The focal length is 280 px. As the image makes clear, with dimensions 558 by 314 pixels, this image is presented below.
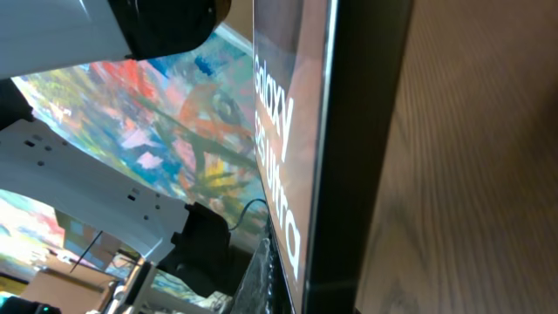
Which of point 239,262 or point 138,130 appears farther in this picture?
point 138,130

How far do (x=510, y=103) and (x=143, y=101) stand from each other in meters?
1.037

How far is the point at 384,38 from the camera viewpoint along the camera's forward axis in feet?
0.132

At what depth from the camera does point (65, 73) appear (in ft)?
3.268

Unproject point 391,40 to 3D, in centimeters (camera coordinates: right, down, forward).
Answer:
(1.7, -1.7, 4.0)

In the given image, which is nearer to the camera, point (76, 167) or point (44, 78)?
point (76, 167)

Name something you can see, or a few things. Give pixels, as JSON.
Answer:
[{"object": "phone", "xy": [283, 113]}]

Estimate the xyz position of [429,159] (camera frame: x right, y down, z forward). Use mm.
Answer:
(157, 4, 290)

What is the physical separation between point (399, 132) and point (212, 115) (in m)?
0.752

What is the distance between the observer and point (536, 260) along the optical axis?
0.175m

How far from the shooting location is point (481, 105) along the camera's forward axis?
0.879 feet

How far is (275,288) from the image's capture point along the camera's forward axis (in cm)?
6.4

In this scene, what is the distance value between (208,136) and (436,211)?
36.46 inches

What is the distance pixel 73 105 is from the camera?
1.112m

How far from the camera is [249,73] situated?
832mm

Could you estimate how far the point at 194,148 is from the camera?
1.149m

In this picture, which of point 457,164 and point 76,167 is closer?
point 457,164

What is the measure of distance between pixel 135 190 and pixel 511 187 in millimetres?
346
